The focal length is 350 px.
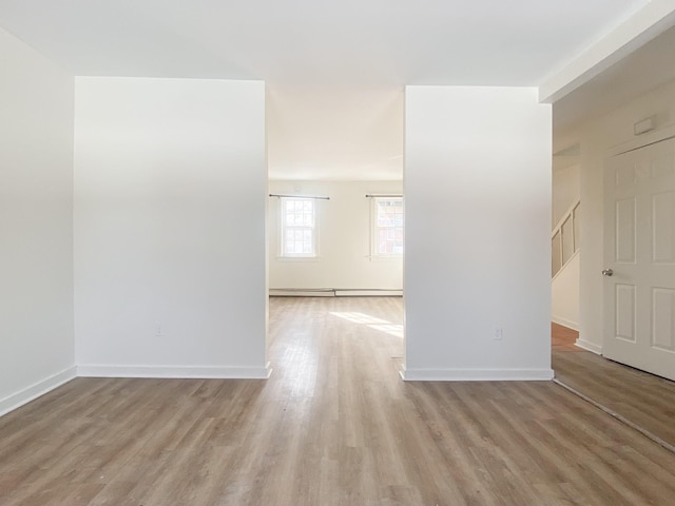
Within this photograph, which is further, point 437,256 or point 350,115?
point 350,115

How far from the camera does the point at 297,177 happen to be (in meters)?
7.20

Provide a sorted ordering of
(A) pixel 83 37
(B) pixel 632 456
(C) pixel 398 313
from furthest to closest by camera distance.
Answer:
(C) pixel 398 313 → (A) pixel 83 37 → (B) pixel 632 456

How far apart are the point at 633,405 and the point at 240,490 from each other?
8.79 ft

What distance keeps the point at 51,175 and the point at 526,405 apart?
3.93 metres

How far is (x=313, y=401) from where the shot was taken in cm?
253

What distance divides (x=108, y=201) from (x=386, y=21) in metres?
2.56

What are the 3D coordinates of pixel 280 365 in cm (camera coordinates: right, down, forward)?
(-54, 105, 328)

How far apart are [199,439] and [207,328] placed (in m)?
1.07

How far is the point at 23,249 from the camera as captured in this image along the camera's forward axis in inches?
96.7

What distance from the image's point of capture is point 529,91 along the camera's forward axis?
9.71 ft

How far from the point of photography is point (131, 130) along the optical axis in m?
2.94

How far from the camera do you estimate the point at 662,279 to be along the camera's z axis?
9.83 feet

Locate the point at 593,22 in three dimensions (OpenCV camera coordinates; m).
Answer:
(1.55, -1.40, 2.12)

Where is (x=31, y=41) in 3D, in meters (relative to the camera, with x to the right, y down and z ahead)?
(-2.11, -1.46, 2.40)

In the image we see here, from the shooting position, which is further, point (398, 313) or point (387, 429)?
point (398, 313)

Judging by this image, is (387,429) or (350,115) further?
(350,115)

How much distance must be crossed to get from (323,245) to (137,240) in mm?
4798

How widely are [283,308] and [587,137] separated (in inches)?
197

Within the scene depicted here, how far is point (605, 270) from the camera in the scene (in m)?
3.52

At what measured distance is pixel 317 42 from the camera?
232 centimetres

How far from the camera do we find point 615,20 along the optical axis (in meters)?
2.10

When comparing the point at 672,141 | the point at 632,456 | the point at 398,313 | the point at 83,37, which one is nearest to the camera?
the point at 632,456
